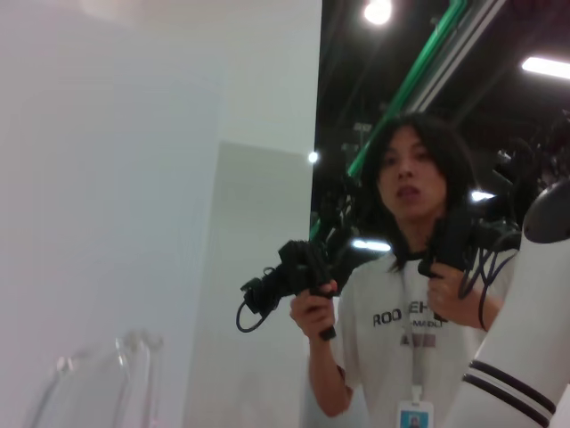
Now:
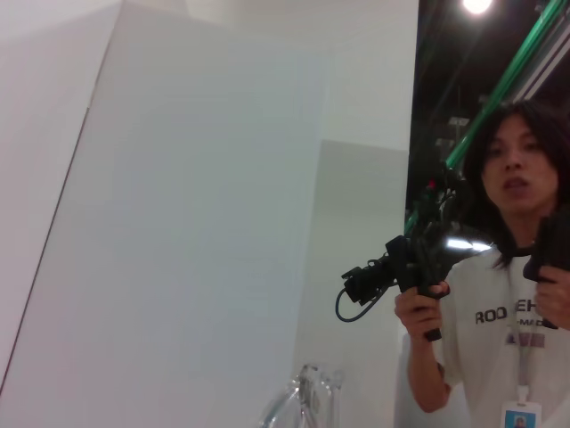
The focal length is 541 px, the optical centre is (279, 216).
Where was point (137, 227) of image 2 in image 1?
[18, 241]
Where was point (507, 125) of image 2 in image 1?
[399, 135]
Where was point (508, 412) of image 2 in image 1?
[403, 412]
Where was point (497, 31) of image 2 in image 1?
[396, 42]
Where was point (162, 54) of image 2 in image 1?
[48, 54]
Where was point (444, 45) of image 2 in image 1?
[348, 54]
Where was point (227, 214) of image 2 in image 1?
[120, 225]
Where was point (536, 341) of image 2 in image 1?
[428, 342]
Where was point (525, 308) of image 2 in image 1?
[417, 310]
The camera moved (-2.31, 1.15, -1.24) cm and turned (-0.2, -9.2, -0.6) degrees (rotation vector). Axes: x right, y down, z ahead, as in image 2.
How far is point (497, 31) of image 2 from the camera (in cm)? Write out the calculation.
Same point in image 1: (396, 42)
Lens distortion: small
With the camera's turn undone = (396, 42) rotated by (0.2, 9.2, 0.6) degrees = (493, 33)
Parallax in x = 493 - 497 = -4 px, too small to triangulate
Depth by eye: about 450.3 cm
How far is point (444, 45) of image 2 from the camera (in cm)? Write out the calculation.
Same point in image 1: (348, 54)
Lens distortion: small
With the camera's turn undone = (348, 54) rotated by (0.2, 9.2, 0.6) degrees = (441, 48)
Parallax in x = 441 - 444 = -3 px, too small to triangulate
Depth by eye: about 475.4 cm
